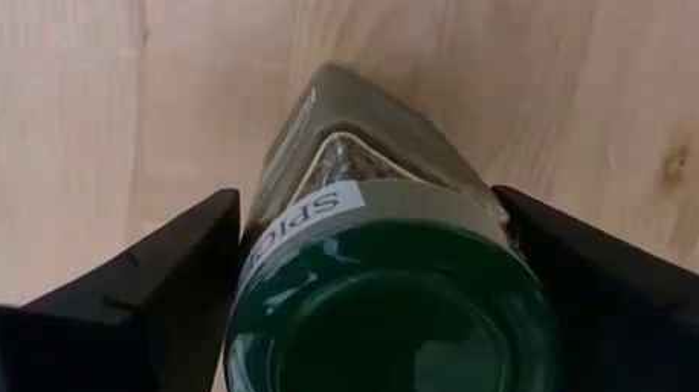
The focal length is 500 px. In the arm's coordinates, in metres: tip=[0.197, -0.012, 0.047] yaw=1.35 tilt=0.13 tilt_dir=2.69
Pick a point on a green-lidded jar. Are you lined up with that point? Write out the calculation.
Green-lidded jar: pixel (391, 252)
Where the gripper would land: (360, 218)
Error right in the picture ≈ -0.001 m
Error up in the picture ≈ 0.014 m (measured in the arm's xy plane; from this camera angle, the point appears below the landing spot)
Picture right, in the arm's axes = (cos(yaw), sin(yaw)) = (cos(1.35), sin(1.35)) = (0.219, 0.976)
Picture up, in the arm's axes = (-sin(yaw), cos(yaw)) = (-0.976, 0.219)
Move = error right × picture right + error up × picture up = -0.001 × (0.219, 0.976) + 0.014 × (-0.976, 0.219) = (-0.014, 0.002) m
Target = tip + move = (0.197, -0.012) + (-0.014, 0.002) = (0.183, -0.010) m
Distance to move = √((-0.014)² + 0.002²) = 0.014 m
Lined up (within 0.02 m)? 0.014 < 0.02, so yes
